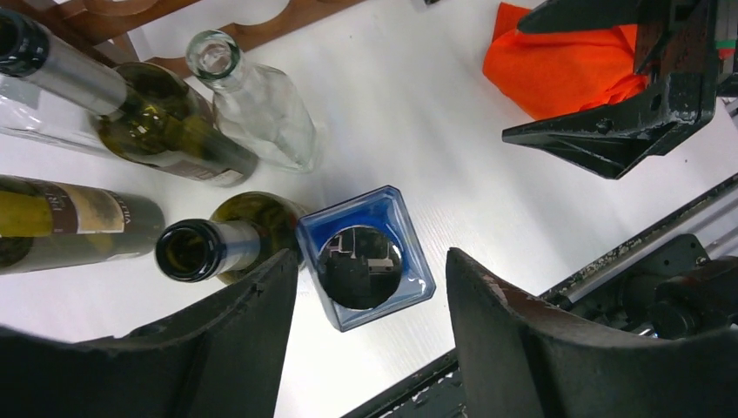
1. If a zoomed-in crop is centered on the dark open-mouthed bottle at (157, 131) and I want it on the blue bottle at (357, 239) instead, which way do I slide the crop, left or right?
Right.
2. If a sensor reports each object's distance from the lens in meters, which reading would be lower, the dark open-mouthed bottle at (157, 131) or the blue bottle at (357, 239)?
The blue bottle.
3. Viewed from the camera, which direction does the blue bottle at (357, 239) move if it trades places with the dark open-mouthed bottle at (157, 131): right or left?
Left.
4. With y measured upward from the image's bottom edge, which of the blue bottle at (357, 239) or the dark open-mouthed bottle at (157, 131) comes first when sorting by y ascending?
The blue bottle.
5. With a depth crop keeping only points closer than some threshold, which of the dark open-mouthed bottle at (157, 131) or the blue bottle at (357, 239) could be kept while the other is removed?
The blue bottle.
